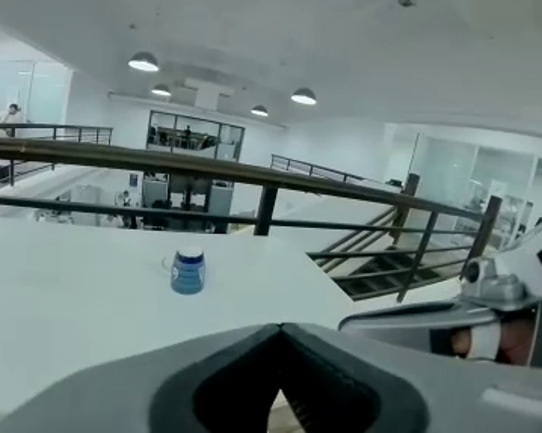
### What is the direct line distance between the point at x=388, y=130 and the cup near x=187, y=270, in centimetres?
528.4

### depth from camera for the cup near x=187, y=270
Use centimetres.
46.7

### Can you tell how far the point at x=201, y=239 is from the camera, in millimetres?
760

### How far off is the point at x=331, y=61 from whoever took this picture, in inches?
157.0

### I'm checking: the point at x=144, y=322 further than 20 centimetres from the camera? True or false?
true

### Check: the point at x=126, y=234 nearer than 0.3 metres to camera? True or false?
false

